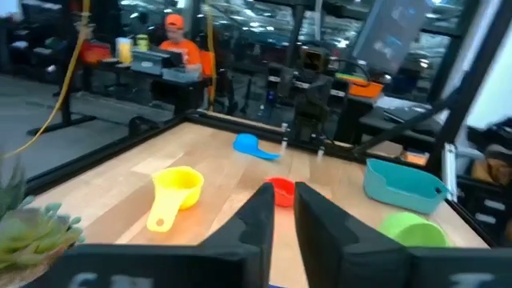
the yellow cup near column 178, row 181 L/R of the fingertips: left
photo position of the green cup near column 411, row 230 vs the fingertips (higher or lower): lower
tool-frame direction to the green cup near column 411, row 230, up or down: down
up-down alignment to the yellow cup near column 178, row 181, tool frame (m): 0.143 down
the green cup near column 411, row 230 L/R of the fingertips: right
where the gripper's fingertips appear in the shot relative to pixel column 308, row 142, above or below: below
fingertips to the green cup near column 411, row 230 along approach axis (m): 0.187
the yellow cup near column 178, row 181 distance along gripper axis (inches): 11.1
